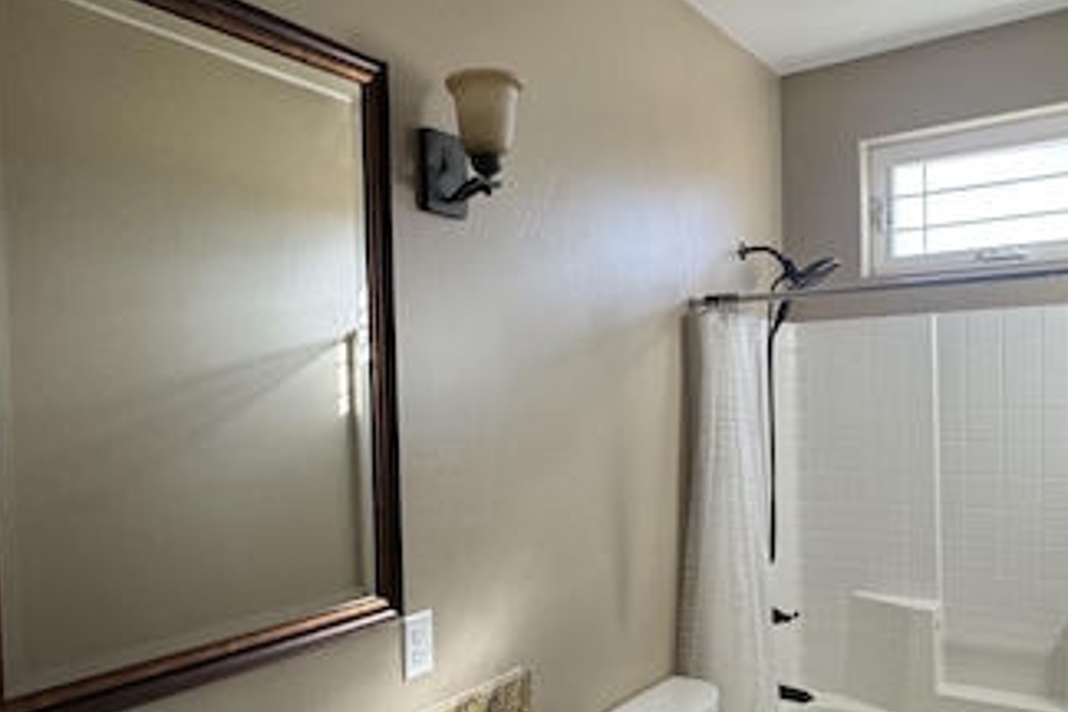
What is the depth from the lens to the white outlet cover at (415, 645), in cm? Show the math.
Opposite edges: (418, 611), (418, 679)
Real span parallel to the image plane ~ 11.9 cm
Apparent span = 679 - 611 = 68 px
Focal length ~ 840 px
Depth = focal length * real span / apparent span = 840 * 11.9 / 68 = 147.0 cm
